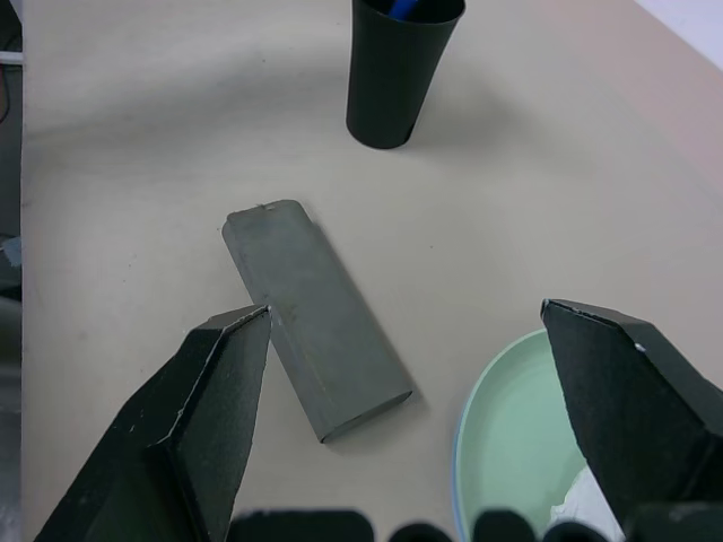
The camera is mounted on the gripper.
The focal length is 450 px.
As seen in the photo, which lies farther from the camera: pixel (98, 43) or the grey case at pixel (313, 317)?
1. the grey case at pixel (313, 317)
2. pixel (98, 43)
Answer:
2
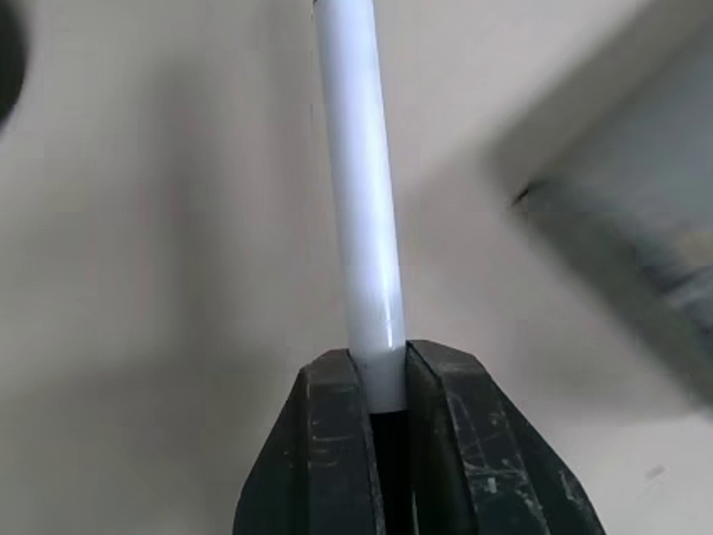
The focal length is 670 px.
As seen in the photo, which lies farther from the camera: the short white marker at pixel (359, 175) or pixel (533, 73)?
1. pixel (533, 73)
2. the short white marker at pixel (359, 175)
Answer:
1
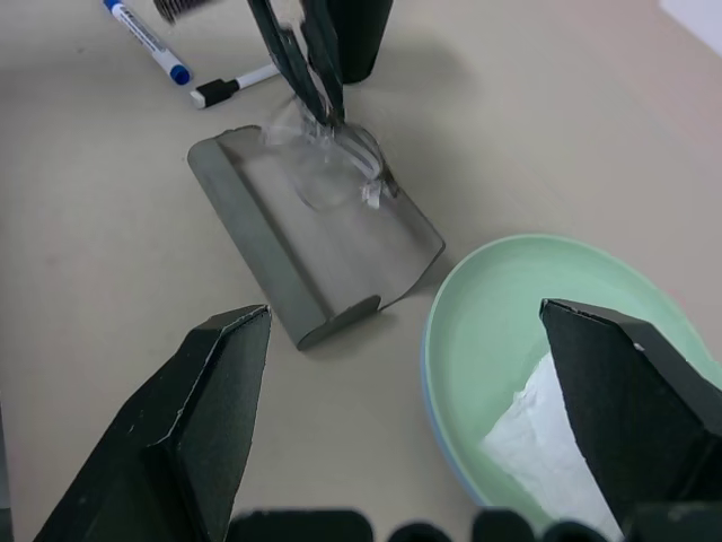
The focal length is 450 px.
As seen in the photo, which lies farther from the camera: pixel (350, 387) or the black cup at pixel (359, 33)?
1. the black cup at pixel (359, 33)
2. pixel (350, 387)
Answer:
1
